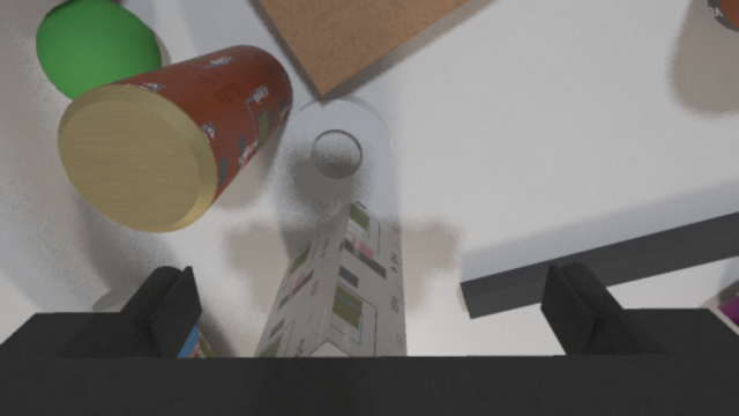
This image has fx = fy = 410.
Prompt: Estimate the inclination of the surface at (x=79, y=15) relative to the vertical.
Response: 40°.

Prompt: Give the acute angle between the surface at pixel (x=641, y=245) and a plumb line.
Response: 0°.

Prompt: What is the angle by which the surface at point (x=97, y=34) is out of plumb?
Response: 47°.

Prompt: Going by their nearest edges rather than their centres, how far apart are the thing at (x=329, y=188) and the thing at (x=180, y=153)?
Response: 0.4 cm.

